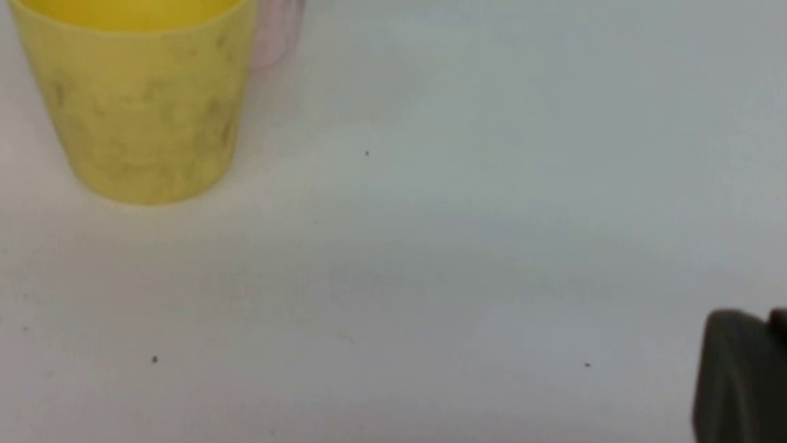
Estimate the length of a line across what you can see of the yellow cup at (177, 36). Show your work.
Actual span ≈ 7.1 cm
Edges: (38, 84), (256, 9)
Span in pixels = √((256 - 38)² + (84 - 9)²) = 231 px
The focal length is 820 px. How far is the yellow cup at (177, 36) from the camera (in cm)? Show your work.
Depth = focal length · actual span / span in pixels = 820 · 7.1 / 231 = 25.2 cm
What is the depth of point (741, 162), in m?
0.37
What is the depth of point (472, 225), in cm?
31.6
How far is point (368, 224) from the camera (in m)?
0.31
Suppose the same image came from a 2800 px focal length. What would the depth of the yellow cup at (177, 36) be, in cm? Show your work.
Depth = focal length · actual span / span in pixels = 2800 · 7.1 / 231 = 86.1 cm
